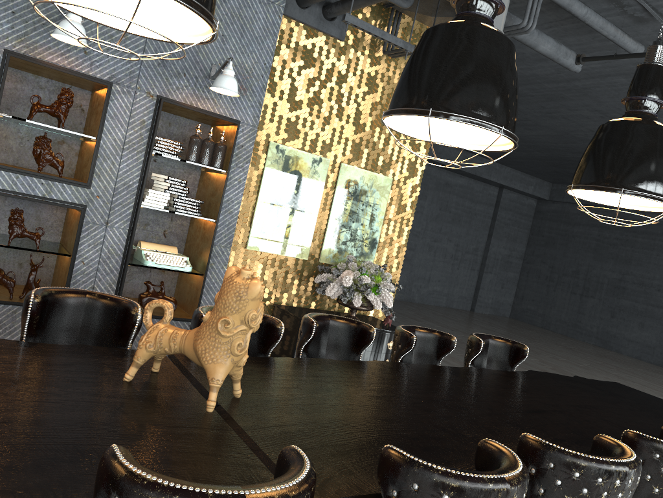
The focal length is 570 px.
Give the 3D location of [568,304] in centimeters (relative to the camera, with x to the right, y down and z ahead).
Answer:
(685, 177, 1658)

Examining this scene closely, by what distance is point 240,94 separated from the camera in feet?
16.7

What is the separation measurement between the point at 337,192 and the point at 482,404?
3464mm

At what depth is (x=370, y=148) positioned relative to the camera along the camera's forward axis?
624 cm

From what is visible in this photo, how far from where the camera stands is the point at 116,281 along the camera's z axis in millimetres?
4749

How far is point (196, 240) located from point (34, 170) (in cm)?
147

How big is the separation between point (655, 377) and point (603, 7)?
30.8ft

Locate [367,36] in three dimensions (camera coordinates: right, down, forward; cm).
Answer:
(38, -216, 600)

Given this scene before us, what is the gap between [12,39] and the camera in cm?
410

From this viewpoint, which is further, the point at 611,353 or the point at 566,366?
the point at 611,353

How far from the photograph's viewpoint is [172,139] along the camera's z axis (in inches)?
213

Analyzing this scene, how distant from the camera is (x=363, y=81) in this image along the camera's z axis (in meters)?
6.07

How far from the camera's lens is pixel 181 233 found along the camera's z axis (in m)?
5.59

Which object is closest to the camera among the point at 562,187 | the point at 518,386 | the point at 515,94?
the point at 515,94

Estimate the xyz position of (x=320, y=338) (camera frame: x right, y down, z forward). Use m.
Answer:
(-0.07, 0.59, 3.54)

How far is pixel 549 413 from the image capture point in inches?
122

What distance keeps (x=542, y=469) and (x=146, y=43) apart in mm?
4171

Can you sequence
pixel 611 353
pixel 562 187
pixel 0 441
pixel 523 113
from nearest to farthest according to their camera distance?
pixel 0 441 < pixel 523 113 < pixel 611 353 < pixel 562 187

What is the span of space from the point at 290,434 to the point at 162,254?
343 cm

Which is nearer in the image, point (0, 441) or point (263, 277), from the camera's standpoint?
point (0, 441)

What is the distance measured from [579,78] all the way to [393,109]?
253 inches

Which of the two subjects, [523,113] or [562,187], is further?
[562,187]

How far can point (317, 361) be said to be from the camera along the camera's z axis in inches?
122
